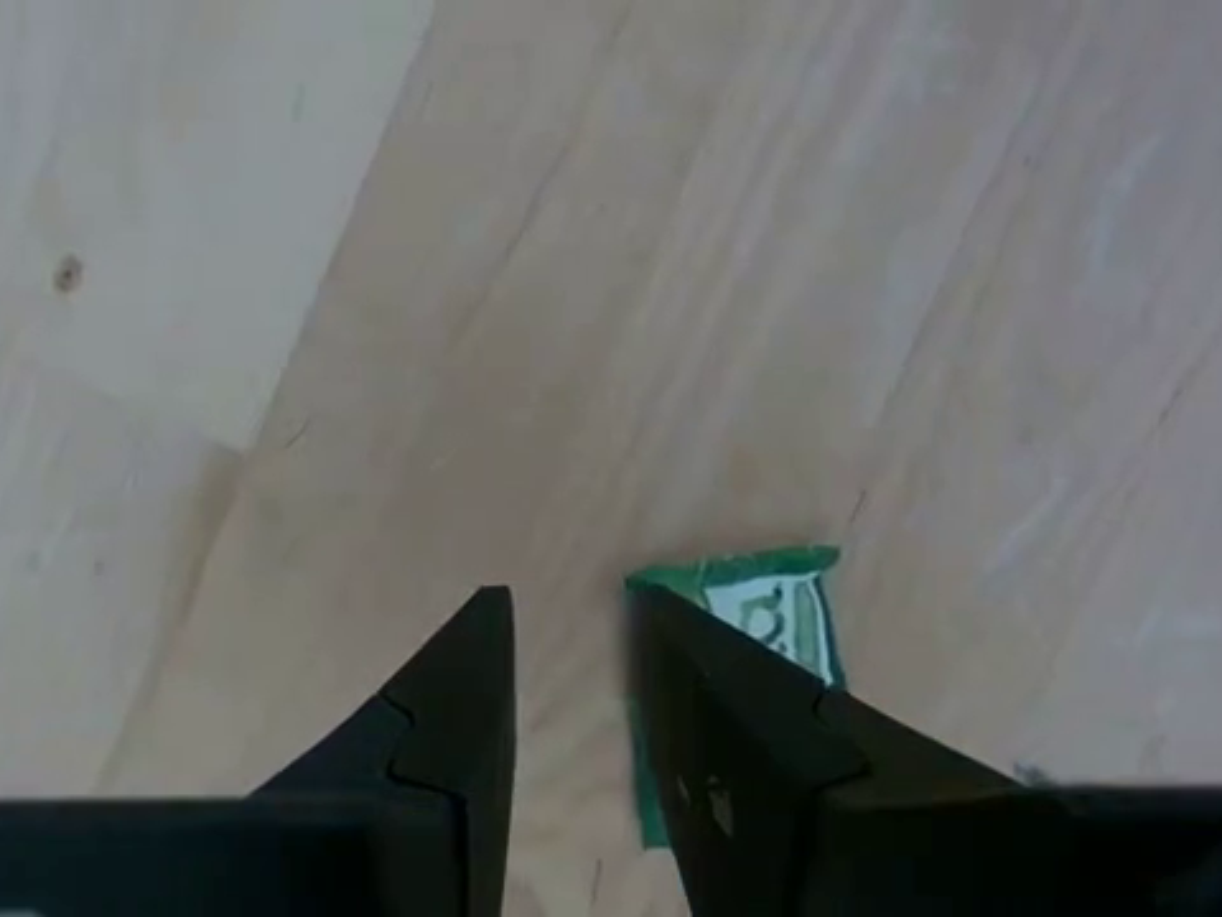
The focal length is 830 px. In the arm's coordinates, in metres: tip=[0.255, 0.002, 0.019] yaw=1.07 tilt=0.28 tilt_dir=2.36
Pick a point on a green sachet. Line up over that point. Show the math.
Green sachet: at (757, 589)
Going straight down, the gripper lands at: (539, 568)
Offset right in the picture ~ 0.035 m
Offset up in the picture ~ -0.003 m
Picture right, in the arm's axes = (cos(yaw), sin(yaw)) = (cos(1.07), sin(1.07)) = (0.480, 0.877)
Picture up, in the arm's axes = (-sin(yaw), cos(yaw)) = (-0.877, 0.480)
Move = offset right * picture right + offset up * picture up = 0.035 * (0.480, 0.877) + (-0.003) * (-0.877, 0.480) = (0.019, 0.029) m
Goal = tip + move = (0.255, 0.002) + (0.019, 0.029) = (0.274, 0.031) m
Length of the move = sqrt(0.019**2 + 0.029**2) = 0.035 m
Lined up to begin with (within 0.02 m)? 0.035 >= 0.02, so no
